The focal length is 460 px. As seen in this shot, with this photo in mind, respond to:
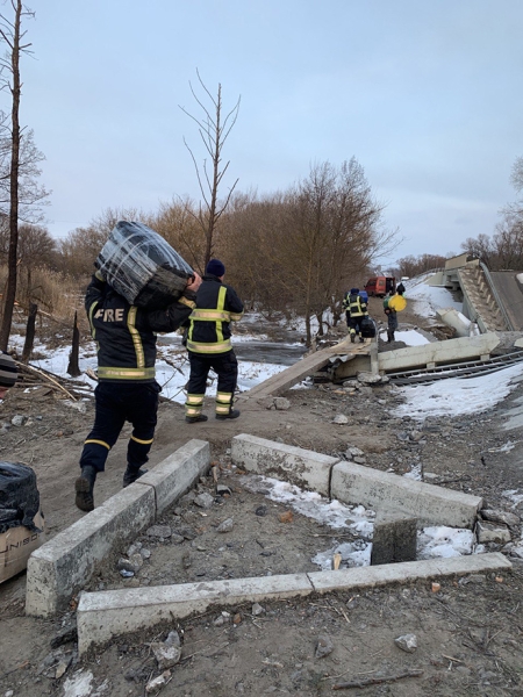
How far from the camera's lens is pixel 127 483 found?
3.61m

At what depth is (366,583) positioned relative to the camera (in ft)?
7.48

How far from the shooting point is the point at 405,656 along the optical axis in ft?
6.07

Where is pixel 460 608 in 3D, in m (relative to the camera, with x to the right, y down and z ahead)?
(0.94, 1.22, 2.14)

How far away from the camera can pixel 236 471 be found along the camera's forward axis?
4.18 meters

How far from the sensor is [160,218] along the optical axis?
2844 cm

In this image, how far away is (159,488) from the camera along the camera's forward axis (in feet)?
10.5

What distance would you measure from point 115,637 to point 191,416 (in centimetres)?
331

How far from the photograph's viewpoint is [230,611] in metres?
2.16

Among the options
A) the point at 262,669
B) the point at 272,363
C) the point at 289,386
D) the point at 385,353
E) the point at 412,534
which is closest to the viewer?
the point at 262,669

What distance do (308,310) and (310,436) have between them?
12056 millimetres

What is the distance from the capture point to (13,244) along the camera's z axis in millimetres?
9008

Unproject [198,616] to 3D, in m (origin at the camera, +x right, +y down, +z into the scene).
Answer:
(-0.30, 1.25, 2.13)

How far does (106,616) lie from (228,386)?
339cm

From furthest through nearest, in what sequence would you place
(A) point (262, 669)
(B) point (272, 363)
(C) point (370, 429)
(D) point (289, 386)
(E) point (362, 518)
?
(B) point (272, 363)
(D) point (289, 386)
(C) point (370, 429)
(E) point (362, 518)
(A) point (262, 669)

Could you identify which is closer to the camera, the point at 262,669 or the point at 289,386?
the point at 262,669

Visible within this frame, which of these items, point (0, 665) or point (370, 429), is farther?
point (370, 429)

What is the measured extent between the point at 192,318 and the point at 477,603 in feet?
12.4

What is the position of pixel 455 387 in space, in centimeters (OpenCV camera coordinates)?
(322, 65, 760)

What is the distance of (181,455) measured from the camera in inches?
147

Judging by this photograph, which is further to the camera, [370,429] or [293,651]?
[370,429]

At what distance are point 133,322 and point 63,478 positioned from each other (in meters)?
1.95

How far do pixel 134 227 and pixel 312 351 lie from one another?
9.89 m
